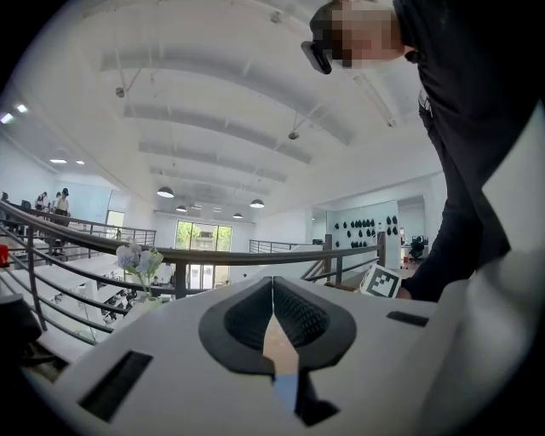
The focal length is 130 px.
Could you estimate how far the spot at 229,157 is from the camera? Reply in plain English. Measured from the camera, the spot at 229,157 is 4.079 meters away.
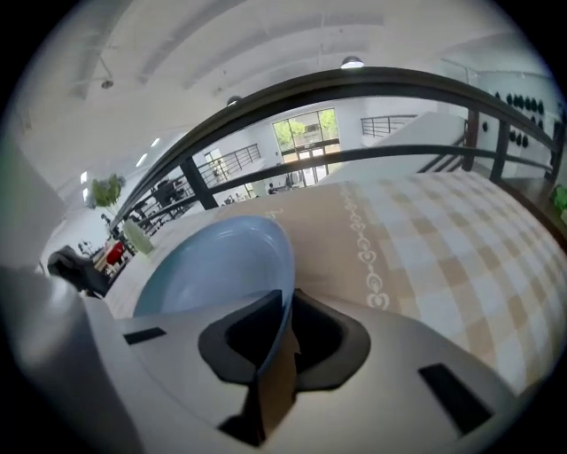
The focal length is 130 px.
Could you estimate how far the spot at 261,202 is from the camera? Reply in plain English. Measured from the camera, the spot at 261,202 is 0.328 meters away.
